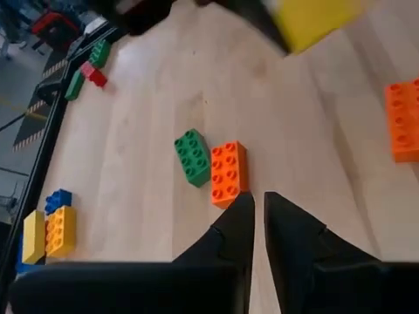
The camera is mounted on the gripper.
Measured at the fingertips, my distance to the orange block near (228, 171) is 0.17 m.
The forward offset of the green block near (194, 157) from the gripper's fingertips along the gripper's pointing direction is 0.20 m.
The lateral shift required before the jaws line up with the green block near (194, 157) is 0.05 m to the left.
